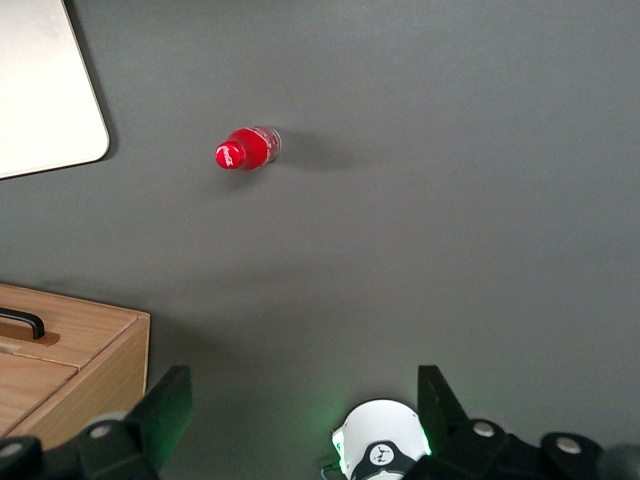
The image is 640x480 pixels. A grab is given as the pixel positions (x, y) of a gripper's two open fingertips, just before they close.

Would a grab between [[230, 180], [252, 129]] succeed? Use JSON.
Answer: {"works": true}

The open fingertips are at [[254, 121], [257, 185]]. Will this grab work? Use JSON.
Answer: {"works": false, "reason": "slips"}

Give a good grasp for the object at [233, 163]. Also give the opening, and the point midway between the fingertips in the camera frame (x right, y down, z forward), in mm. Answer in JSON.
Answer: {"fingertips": [[239, 121], [242, 185]], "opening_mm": 70, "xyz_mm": [-93, -96, 428]}

